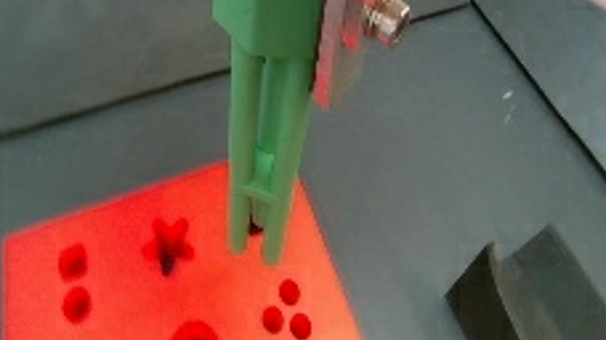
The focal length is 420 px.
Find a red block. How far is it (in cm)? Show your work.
Position in the image: (115, 298)
Edge pixels: (3, 310), (349, 310)
Size in the image = 349 - 3 = 346 px
Actual size ≈ 24.2 cm
Depth = focal length × actual size / size in the image = 420 × 24.2 / 346 = 29.4 cm
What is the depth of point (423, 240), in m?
0.395
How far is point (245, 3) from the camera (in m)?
0.126
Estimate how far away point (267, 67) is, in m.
0.164
